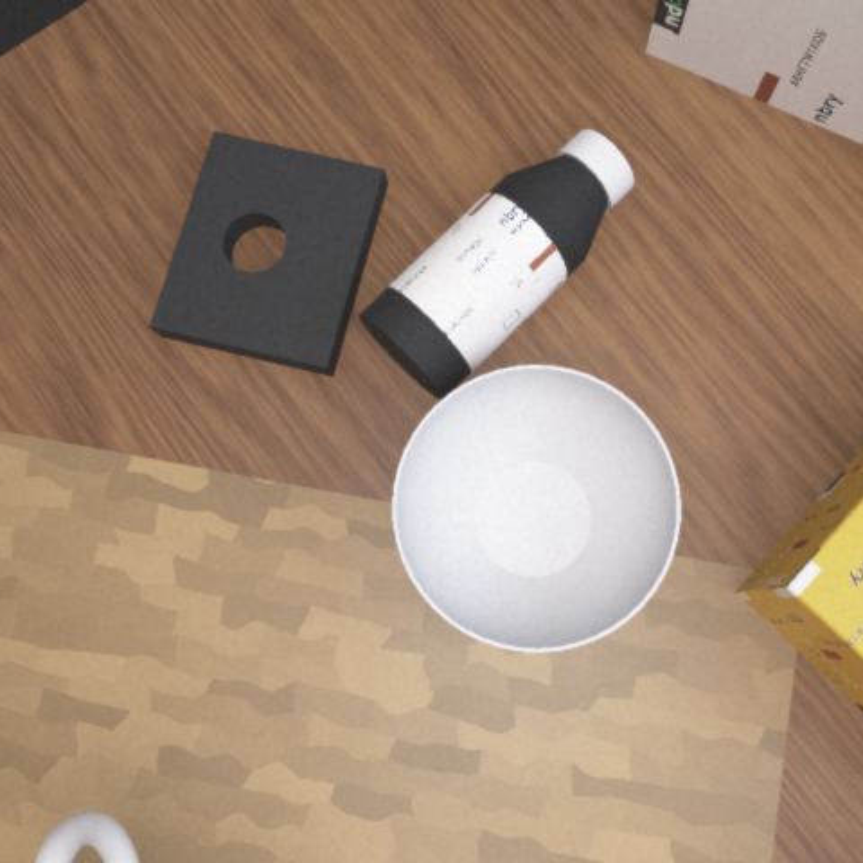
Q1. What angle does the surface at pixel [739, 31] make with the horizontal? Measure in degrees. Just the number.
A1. 90

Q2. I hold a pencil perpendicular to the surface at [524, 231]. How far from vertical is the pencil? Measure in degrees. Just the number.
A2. 10

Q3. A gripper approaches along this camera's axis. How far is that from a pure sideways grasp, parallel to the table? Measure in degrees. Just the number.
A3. 78

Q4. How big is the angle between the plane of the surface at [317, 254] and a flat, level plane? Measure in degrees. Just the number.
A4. 0

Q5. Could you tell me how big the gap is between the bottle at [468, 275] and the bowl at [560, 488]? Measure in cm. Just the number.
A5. 1.3

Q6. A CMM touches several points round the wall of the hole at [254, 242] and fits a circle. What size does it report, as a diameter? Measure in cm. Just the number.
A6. 2.5

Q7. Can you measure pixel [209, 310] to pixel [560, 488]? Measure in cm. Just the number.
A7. 15.3

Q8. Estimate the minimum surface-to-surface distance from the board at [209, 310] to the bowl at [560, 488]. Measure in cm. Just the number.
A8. 5.8

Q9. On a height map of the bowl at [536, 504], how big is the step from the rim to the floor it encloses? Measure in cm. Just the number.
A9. 4.5

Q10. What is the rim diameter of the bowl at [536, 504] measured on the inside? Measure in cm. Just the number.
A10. 9.4

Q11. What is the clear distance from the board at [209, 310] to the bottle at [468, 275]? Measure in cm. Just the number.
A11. 1.0

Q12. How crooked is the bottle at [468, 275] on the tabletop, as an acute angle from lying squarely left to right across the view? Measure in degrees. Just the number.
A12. 45

